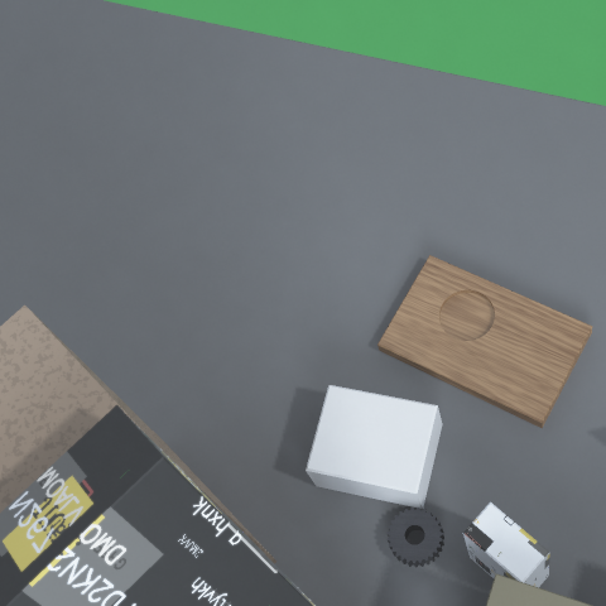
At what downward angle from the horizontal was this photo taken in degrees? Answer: 63°.
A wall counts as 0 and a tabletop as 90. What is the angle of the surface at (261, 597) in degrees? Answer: 24°.
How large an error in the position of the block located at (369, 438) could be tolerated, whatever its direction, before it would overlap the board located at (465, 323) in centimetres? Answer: 2 cm.
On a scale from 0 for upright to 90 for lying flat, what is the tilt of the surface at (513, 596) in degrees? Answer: 90°.
